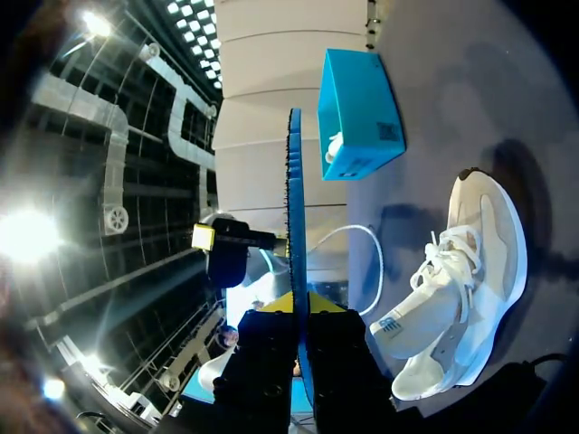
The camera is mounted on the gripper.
I wonder if pixel (417, 279) is further away from the camera than pixel (219, 193). (Y/N) N
What depth would a depth sensor at the camera report for pixel (355, 166), in cm? 49.2 cm
Which of pixel (213, 104) and pixel (386, 289) is at the front, depth-wise? Pixel (386, 289)
Need depth of pixel (412, 170) from the camera. Report lengths in cm. 33.0 cm
How far back from the lens is pixel (317, 155), in cm? 177.7 cm
What's the distance between pixel (219, 193) and pixel (355, 166), in cm? 176.6 cm
